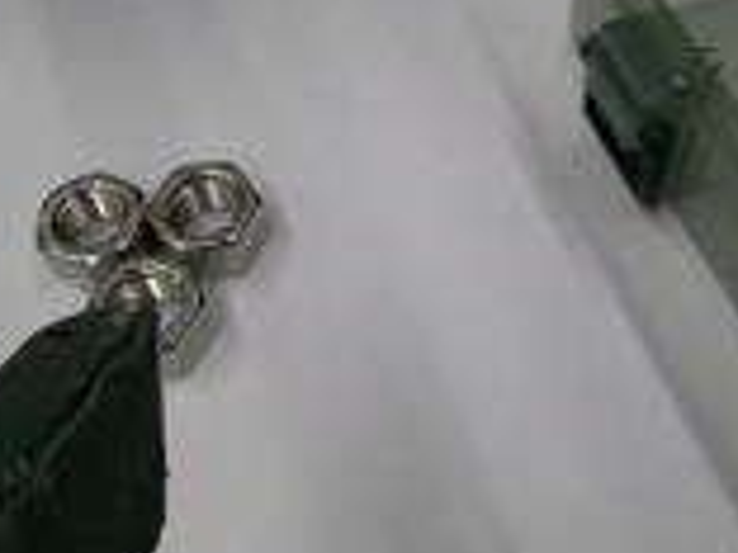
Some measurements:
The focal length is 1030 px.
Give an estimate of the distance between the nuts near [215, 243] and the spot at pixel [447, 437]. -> roughly 58 millimetres
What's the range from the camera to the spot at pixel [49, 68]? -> roughly 244 millimetres
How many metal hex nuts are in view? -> Three
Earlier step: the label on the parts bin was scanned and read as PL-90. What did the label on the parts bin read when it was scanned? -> PL-90
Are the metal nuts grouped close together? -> Yes, the nuts are clustered close together.
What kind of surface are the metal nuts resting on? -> A plain white surface
